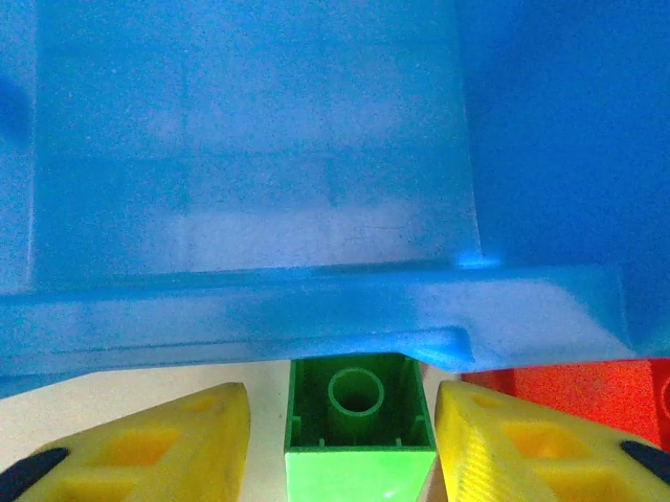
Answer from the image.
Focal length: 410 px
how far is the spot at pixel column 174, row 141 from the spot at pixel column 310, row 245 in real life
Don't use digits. five centimetres
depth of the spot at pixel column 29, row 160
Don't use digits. eleven centimetres
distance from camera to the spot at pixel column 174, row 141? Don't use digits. twelve centimetres
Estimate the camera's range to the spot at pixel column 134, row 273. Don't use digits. eleven centimetres
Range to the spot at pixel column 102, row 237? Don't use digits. eleven centimetres
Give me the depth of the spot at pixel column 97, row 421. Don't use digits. eleven centimetres
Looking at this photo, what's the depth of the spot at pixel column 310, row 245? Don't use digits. twelve centimetres
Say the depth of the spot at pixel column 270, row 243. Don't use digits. twelve centimetres
